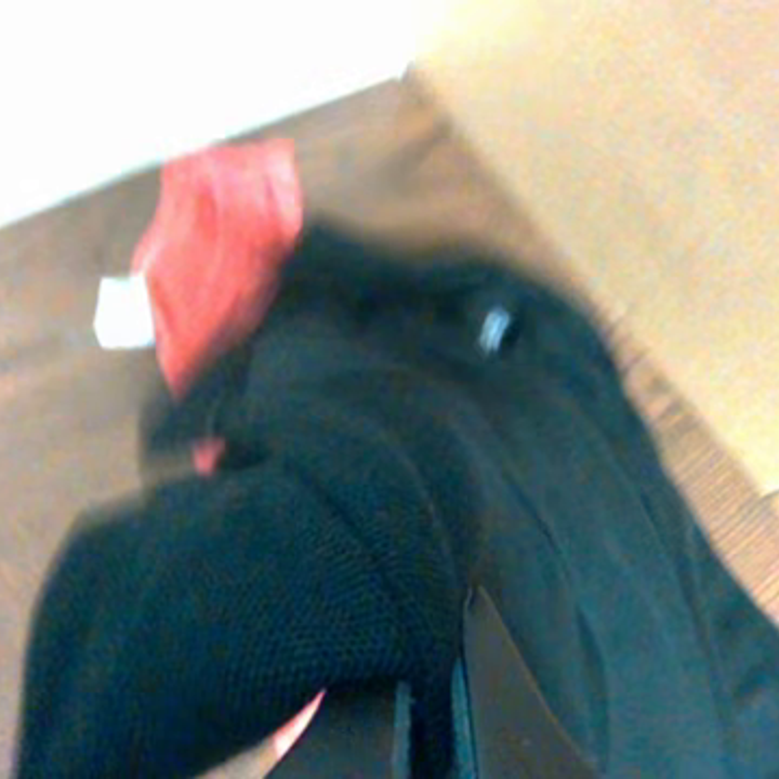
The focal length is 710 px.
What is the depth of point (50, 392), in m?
0.390
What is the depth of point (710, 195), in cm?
38.2
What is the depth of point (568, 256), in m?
0.499
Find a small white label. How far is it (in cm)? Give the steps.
Location: (122, 323)
Edges: (97, 315), (151, 310)
Size in the image = sqrt((151 - 97)**2 + (315 - 310)**2) = 54 px
True size ~ 3.1 cm
Distance = focal length * true size / size in the image = 710 * 3.1 / 54 = 40.8 cm
